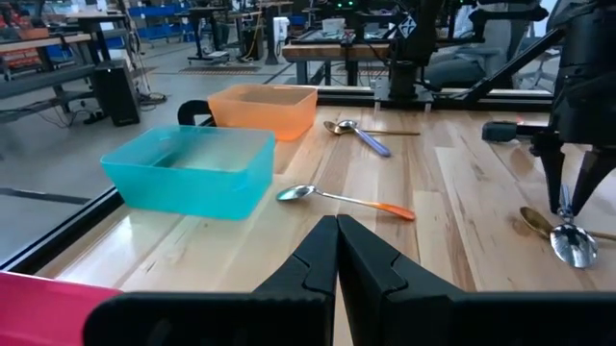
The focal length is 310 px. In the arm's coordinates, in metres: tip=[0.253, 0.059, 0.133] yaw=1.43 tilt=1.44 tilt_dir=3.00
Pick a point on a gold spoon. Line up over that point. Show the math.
Gold spoon: pixel (535, 221)
Going straight down, the gripper lands: below the picture
Gap right in the picture ≈ 0.222 m
Gap up in the picture ≈ 0.179 m
Picture right, in the arm's axes = (cos(yaw), sin(yaw)) = (cos(1.43), sin(1.43)) = (0.140, 0.990)
Picture up, in the arm's axes = (-sin(yaw), cos(yaw)) = (-0.990, 0.140)
Move = gap right · picture right + gap up · picture up = 0.222 · (0.140, 0.990) + 0.179 · (-0.990, 0.140) = (-0.146, 0.245) m
New position = tip + move = (0.253, 0.059) + (-0.146, 0.245) = (0.107, 0.304) m
Length of the move = √((-0.146)² + 0.245²) = 0.285 m
Already lined up (within 0.02 m)? 0.285 ≥ 0.02, so no
